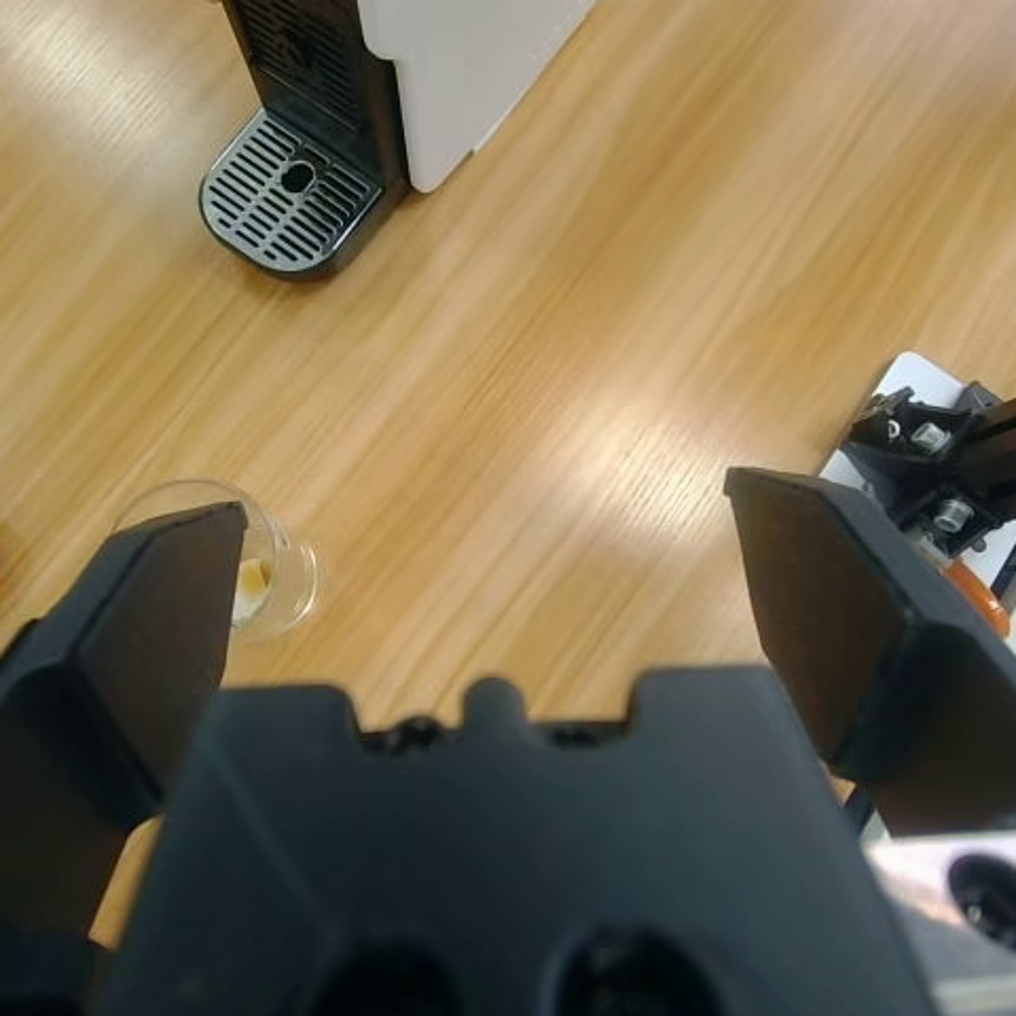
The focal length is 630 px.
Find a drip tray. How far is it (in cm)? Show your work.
Position in the image: (282, 200)
Edge pixels: (219, 159), (344, 240)
Apparent size = √((344 - 219)² + (240 - 159)²) = 149 px
Physical size ≈ 8.2 cm
Depth = focal length · physical size / apparent size = 630 · 8.2 / 149 = 34.7 cm
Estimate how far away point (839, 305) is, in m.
0.366
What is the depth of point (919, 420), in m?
0.330
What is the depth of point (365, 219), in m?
0.339
